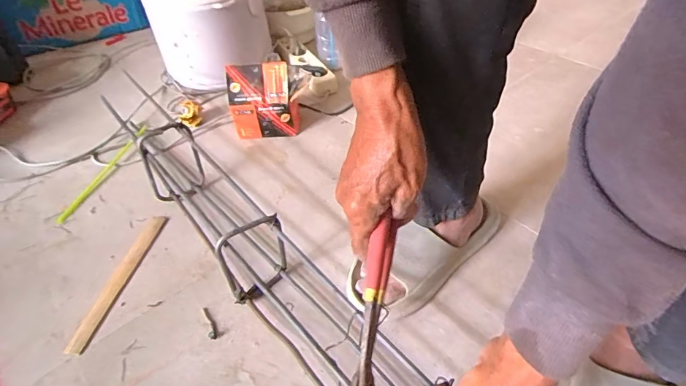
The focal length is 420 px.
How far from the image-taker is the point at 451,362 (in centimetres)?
51.2

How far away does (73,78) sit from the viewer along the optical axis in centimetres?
112.9

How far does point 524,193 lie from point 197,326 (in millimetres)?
553

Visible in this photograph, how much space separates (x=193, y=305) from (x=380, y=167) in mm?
408

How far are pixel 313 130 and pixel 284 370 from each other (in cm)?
49.0

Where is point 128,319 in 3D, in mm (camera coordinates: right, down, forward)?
(-287, 171, 594)

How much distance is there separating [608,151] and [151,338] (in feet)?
1.88

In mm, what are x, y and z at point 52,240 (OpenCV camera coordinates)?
(-464, 76, 711)

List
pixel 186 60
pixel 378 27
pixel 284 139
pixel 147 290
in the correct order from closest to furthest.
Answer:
pixel 378 27 < pixel 147 290 < pixel 284 139 < pixel 186 60

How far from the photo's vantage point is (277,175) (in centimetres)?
79.6

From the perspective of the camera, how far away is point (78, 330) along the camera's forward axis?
1.909 ft

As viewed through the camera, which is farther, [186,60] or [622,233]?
[186,60]

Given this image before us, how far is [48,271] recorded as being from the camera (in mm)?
665

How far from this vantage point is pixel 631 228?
0.19 meters

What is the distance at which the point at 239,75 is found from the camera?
2.679 ft

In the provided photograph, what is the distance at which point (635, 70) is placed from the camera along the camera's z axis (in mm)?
184

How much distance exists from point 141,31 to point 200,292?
105.9cm

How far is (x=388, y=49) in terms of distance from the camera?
0.30 metres

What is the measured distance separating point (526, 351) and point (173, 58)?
0.97 metres

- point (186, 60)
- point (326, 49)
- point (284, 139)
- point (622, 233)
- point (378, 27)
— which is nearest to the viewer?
point (622, 233)

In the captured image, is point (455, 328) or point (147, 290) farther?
point (147, 290)

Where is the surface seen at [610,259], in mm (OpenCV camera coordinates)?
(132, 33, 200)

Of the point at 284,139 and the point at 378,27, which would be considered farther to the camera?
the point at 284,139
